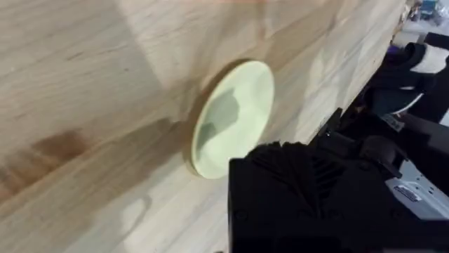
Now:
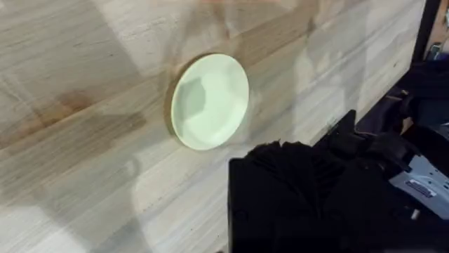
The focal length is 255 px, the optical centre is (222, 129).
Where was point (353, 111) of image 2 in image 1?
[340, 109]
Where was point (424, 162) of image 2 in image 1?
[411, 167]
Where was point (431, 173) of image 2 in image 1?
[417, 179]
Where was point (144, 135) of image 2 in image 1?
[157, 174]
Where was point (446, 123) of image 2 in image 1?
[394, 112]
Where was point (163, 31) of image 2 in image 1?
[196, 30]
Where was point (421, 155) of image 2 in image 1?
[409, 160]
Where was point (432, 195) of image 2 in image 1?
[417, 199]
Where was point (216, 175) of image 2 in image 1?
[223, 197]
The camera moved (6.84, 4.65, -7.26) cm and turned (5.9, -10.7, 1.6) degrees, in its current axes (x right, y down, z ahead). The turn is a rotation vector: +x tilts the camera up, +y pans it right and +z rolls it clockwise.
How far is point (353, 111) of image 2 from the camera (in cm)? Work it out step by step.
In image 1: (340, 109)
Lens distortion: small
Without the rotation = (340, 109) rotated by (-5.9, 10.7, -1.6) degrees = (403, 130)
Parallax in x = 403 − 353 = 50 px
Pixels from centre = 403 − 222 = 181 px
Depth = (focal length × move right − pixels from centre × move ahead) / parallax = (255 × 6.84 − 181 × (-7.26)) / 50 = (1744.2 − (-1314.06)) / 50 = 3058.26 / 50 = 61.2 cm
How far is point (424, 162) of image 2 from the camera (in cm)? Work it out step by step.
In image 1: (411, 167)
Lens distortion: small
Without the rotation = (411, 167) rotated by (-5.9, 10.7, -1.6) degrees = (505, 197)
Parallax in x = 505 − 424 = 81 px
Pixels from centre = 505 − 222 = 283 px
Depth = (focal length × move right − pixels from centre × move ahead) / parallax = (255 × 6.84 − 283 × (-7.26)) / 81 = (1744.2 − (-2054.58)) / 81 = 3798.78 / 81 = 46.9 cm
